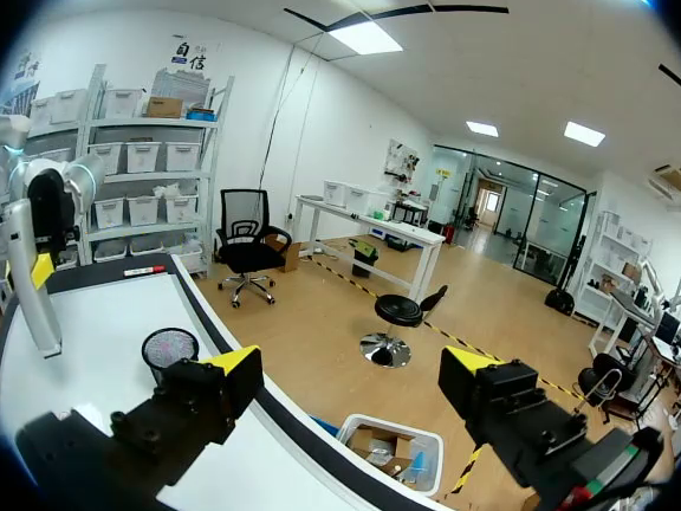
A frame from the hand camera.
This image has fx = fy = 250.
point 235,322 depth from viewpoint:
1.69 m.
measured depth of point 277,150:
2.77 m.
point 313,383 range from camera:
1.31 m.
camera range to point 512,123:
3.14 m.
